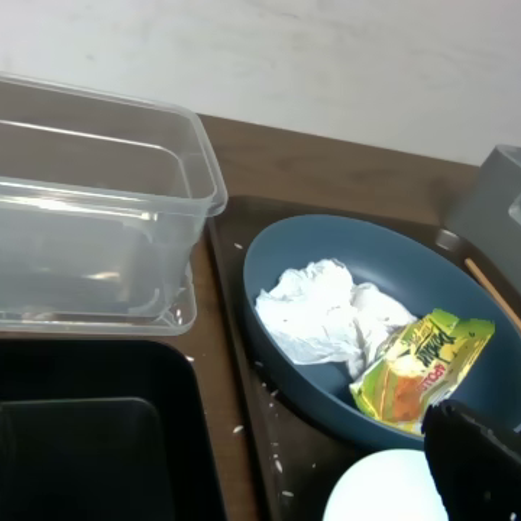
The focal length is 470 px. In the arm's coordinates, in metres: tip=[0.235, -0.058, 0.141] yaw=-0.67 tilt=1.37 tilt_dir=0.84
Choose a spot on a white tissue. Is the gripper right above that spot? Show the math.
White tissue: pixel (330, 319)
Spot straight below the gripper: below the image
Offset right in the image ≈ 0.118 m
Offset up in the image ≈ 0.178 m
Image right, in the arm's axes = (cos(yaw), sin(yaw)) = (cos(-0.67), sin(-0.67)) = (0.784, -0.621)
Image up, in the arm's axes = (-sin(yaw), cos(yaw)) = (0.621, 0.784)
Move = offset right × image right + offset up × image up = 0.118 × (0.784, -0.621) + 0.178 × (0.621, 0.784) = (0.203, 0.066) m
Target = tip + move = (0.235, -0.058) + (0.203, 0.066) = (0.438, 0.008) m
Distance to move = √(0.203² + 0.066²) = 0.213 m
Lined up (within 0.02 m)? 0.213 ≥ 0.02, so no
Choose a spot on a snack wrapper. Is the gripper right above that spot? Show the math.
Snack wrapper: pixel (430, 353)
Spot straight below the gripper: below the image
Offset right in the image ≈ 0.190 m
Offset up in the image ≈ 0.162 m
Image right, in the arm's axes = (cos(yaw), sin(yaw)) = (cos(-0.67), sin(-0.67)) = (0.784, -0.621)
Image up, in the arm's axes = (-sin(yaw), cos(yaw)) = (0.621, 0.784)
Move = offset right × image right + offset up × image up = 0.190 × (0.784, -0.621) + 0.162 × (0.621, 0.784) = (0.250, 0.009) m
Target = tip + move = (0.235, -0.058) + (0.250, 0.009) = (0.485, -0.049) m
Distance to move = √(0.250² + 0.009²) = 0.250 m
Lined up (within 0.02 m)? 0.250 ≥ 0.02, so no
